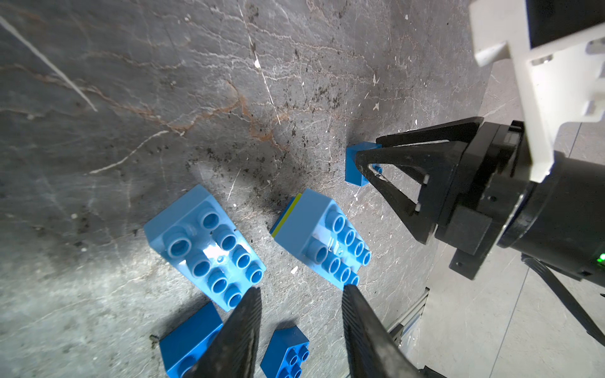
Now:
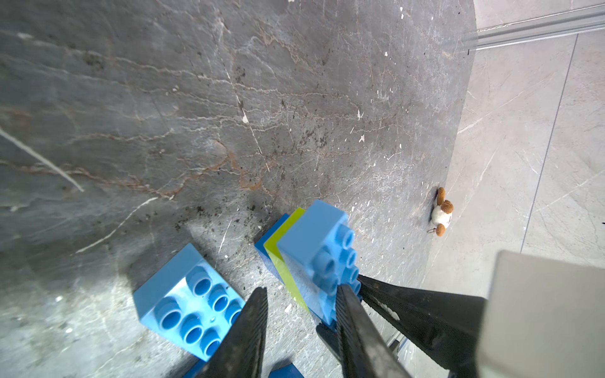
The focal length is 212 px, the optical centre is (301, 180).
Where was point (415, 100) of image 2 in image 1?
[434, 75]
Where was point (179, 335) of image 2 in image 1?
[187, 266]
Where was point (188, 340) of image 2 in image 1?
[196, 272]
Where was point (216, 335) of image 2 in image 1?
[223, 275]
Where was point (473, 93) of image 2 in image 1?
[497, 77]
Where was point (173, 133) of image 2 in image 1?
[184, 66]
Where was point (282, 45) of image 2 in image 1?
out of view
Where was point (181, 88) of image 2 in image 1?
[193, 18]
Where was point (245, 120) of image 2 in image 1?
[257, 65]
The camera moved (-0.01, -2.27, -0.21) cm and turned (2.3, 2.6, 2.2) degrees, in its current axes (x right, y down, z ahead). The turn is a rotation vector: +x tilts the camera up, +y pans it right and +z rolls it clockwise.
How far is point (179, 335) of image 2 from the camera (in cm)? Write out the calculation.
Match in image 1: (187, 266)
Lens distortion: small, but non-square pixels can throw off triangulation
Depth ≈ 9.9 cm
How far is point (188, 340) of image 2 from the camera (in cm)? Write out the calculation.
Match in image 1: (196, 272)
Lens distortion: small, but non-square pixels can throw off triangulation
Depth ≈ 10.1 cm
